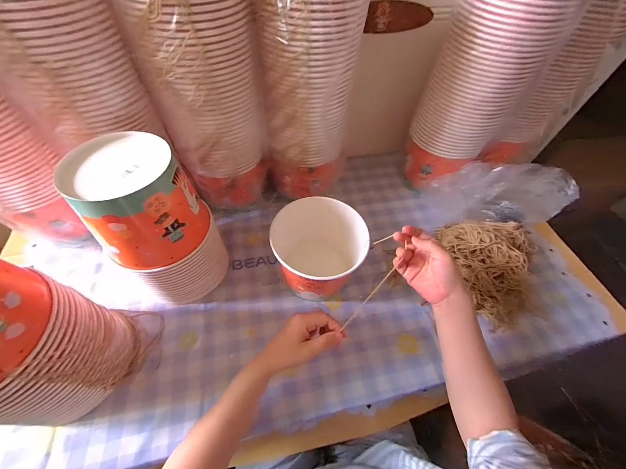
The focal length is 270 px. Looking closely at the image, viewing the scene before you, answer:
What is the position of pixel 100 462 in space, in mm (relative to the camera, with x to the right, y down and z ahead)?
(-293, 314, 370)

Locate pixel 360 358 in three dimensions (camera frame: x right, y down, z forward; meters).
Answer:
(0.083, 0.217, 0.470)

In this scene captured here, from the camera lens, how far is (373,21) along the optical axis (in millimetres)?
516

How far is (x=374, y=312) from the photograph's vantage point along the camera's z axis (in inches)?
20.57

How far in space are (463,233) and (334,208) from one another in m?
0.28

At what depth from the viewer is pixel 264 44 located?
384 mm

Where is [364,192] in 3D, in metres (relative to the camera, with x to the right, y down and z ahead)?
(0.133, -0.107, 0.691)

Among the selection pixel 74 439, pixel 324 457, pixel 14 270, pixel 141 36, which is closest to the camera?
pixel 14 270

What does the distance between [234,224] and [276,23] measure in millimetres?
376

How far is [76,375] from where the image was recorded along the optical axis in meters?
0.34

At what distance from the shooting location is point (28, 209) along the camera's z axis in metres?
0.46

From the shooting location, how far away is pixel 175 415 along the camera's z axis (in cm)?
40.6

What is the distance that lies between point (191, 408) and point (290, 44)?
1.805 ft

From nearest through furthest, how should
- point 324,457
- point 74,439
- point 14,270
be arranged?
point 14,270 → point 74,439 → point 324,457

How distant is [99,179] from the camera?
331mm

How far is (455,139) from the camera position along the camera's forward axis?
559mm

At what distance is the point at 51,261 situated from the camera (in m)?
0.55

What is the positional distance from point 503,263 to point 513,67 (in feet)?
1.12

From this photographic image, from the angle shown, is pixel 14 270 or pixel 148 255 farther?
pixel 148 255

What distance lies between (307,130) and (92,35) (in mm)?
309

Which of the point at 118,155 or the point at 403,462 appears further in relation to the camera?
the point at 403,462

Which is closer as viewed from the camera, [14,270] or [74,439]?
[14,270]

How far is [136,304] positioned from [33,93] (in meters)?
0.35
